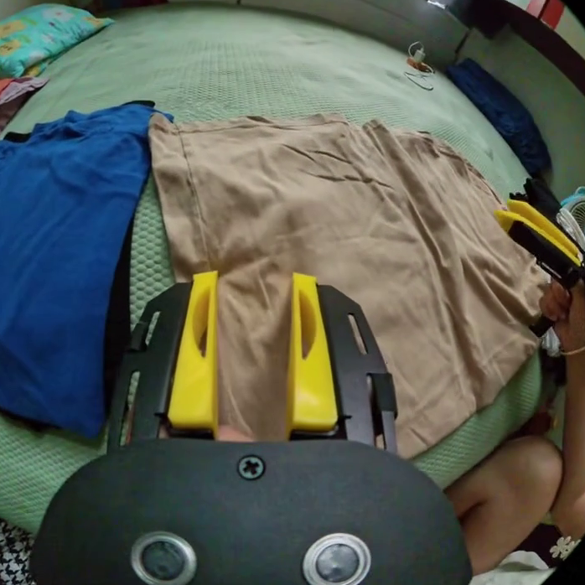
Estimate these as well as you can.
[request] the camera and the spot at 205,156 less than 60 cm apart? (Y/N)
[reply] Y
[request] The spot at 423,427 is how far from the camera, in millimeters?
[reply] approx. 248 mm
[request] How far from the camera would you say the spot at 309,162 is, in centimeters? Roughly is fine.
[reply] approx. 29 cm
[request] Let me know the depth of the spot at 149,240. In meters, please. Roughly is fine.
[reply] approx. 0.20 m
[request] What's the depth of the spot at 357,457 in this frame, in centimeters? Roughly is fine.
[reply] approx. 5 cm
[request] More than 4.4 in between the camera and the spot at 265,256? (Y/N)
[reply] Y
